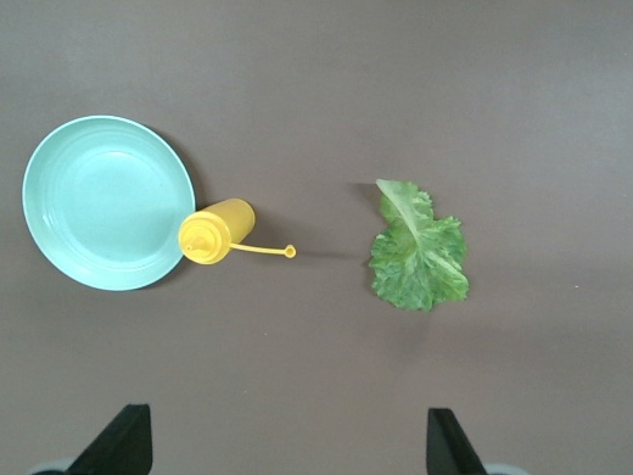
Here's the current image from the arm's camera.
How far apart sideways are the gripper tips and the leaf, and in what direction (cm)?
=> right: 12.0
From the wrist camera's point of view, how high or low is the leaf relative to the gripper's aim (cm)?
=> up: 0.4
